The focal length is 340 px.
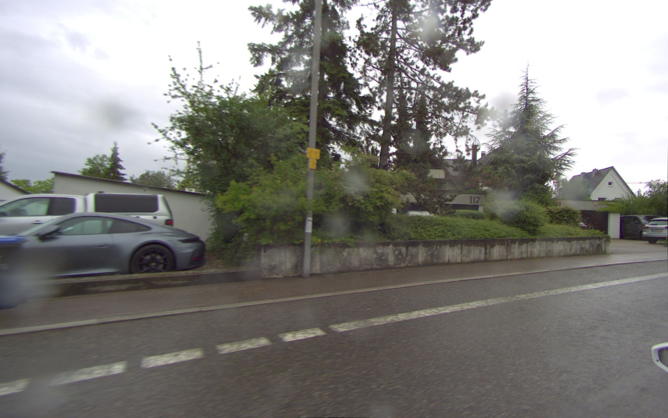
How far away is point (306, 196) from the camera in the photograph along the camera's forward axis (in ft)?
27.2

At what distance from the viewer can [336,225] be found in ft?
29.7

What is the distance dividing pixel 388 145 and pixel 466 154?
3157mm

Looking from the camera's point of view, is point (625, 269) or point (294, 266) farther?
point (625, 269)

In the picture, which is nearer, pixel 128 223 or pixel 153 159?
pixel 128 223

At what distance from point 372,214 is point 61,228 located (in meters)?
6.14

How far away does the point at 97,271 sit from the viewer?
19.7ft

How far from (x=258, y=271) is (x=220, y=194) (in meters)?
2.06

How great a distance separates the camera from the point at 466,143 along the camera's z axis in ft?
43.0

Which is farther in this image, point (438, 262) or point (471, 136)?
point (471, 136)

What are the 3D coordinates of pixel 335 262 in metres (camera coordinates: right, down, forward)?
(-0.03, 1.11, 7.70)

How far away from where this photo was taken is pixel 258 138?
9.54 meters

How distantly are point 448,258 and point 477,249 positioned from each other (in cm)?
113

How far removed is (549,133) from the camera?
2280 cm

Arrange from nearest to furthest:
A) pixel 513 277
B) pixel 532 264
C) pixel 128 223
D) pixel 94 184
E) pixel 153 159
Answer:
pixel 128 223, pixel 513 277, pixel 153 159, pixel 532 264, pixel 94 184

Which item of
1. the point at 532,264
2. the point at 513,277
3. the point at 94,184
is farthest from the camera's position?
the point at 94,184

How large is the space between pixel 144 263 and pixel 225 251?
2.98m

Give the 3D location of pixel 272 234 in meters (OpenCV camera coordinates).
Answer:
(-1.34, 0.47, 7.18)

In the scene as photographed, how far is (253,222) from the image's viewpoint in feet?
25.4

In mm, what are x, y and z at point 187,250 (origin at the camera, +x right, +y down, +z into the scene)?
(-2966, 748, 6832)

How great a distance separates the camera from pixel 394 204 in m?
8.76

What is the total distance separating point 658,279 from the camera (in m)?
8.15

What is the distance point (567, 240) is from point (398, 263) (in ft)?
25.0
